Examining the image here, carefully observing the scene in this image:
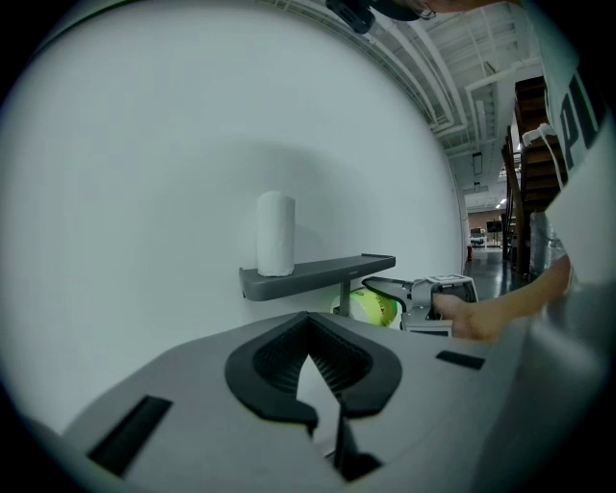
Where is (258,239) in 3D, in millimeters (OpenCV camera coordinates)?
(-63, -7, 182)

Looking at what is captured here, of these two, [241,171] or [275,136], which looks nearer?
[241,171]

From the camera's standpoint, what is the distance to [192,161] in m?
0.170

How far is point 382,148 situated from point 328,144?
0.862 feet

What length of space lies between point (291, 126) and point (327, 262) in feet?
0.938

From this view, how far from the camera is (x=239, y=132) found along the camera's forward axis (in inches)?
7.93

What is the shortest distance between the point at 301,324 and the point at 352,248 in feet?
0.886

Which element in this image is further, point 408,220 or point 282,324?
point 408,220

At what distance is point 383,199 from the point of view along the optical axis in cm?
40.3

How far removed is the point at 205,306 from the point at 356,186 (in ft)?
1.323

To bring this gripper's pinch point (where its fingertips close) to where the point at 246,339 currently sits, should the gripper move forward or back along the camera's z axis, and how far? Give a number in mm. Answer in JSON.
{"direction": "back", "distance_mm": 42}

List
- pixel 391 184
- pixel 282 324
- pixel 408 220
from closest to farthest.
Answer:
pixel 282 324
pixel 391 184
pixel 408 220

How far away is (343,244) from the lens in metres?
0.321

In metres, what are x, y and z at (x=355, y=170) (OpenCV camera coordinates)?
(0.125, -0.192, 0.341)

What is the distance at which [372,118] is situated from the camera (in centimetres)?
40.3

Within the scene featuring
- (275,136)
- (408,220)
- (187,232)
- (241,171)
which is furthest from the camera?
(408,220)

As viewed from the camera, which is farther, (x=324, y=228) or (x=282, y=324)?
(x=324, y=228)

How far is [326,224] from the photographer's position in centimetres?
29.6

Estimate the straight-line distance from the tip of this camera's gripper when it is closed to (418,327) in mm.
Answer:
127

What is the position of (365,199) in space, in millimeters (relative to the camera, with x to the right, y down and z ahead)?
(153, -120, 359)

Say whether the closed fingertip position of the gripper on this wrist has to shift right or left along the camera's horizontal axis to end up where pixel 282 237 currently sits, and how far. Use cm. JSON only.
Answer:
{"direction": "left", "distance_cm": 3.9}

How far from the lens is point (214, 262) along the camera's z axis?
0.638 ft

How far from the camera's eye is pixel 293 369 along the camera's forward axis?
83 mm

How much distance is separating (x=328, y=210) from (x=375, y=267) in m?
0.148

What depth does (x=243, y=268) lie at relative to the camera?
216mm

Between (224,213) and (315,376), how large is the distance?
1.334 ft

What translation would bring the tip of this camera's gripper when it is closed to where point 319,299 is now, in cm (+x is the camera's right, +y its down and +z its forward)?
(1.6, 6.0, 17.6)
